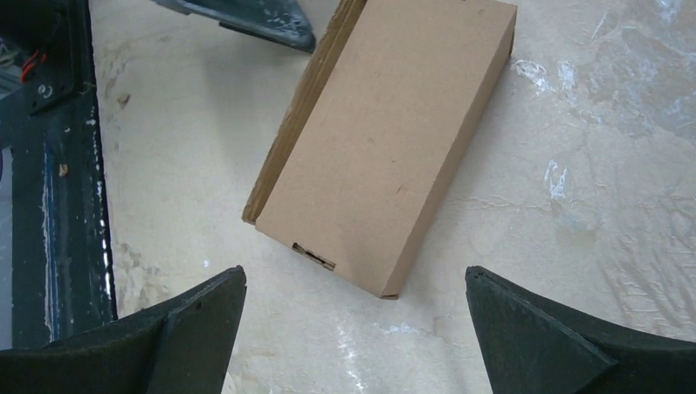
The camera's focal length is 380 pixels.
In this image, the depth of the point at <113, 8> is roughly 42 centimetres.
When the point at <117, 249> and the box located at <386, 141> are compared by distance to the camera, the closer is the box located at <386, 141>.
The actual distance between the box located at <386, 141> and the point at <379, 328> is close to 12 centimetres.
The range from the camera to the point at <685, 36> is 22 centimetres.
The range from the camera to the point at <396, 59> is 23 centimetres.
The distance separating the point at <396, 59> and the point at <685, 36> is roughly 18 centimetres.
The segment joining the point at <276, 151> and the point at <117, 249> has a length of 20 centimetres.
